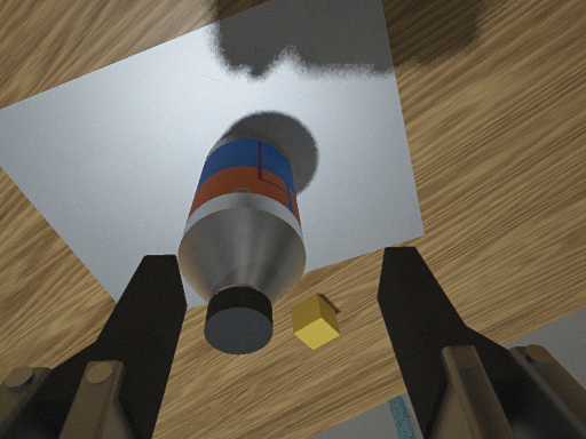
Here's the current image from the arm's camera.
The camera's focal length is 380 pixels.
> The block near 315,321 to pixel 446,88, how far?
I'd say 8.9 in.
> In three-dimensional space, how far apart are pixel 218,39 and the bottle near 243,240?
That's roughly 5.8 in.
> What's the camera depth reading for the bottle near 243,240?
Looks like 7.1 in.
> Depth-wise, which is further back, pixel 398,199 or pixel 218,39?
I think pixel 398,199.
